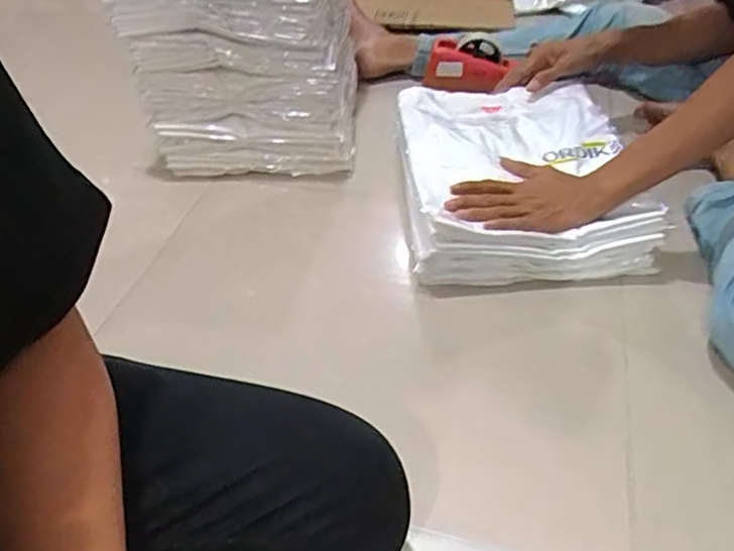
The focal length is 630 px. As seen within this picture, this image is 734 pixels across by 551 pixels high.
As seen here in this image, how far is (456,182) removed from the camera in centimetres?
80.9

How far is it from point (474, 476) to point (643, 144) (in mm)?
424

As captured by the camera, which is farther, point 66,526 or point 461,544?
point 461,544

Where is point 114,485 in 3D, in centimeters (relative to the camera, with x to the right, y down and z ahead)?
(-14.1, 11.7, 34.7)

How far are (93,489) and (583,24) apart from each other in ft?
4.045

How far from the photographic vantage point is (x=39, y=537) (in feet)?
1.039

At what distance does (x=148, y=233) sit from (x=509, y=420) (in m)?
0.596

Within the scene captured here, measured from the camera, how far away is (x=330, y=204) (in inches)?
37.63

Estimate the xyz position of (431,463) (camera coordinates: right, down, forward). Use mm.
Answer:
(64, 188, 635)

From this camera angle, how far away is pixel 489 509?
60.5 centimetres

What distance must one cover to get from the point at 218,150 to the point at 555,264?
513 millimetres

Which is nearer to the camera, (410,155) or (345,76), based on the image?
(410,155)

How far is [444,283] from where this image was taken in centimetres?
78.4

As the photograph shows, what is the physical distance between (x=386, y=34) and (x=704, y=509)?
927mm

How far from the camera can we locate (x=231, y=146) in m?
0.940

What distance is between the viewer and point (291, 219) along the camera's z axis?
98.0cm

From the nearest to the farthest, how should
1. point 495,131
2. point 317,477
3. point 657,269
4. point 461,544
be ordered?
point 317,477 < point 461,544 < point 657,269 < point 495,131

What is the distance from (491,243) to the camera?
0.746 meters

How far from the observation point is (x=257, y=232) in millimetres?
982

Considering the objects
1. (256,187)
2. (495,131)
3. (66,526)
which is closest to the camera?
(66,526)

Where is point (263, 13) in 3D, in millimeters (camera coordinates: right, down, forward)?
(-132, -334, 804)

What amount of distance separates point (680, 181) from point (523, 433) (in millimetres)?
494

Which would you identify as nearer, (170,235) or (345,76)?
(170,235)
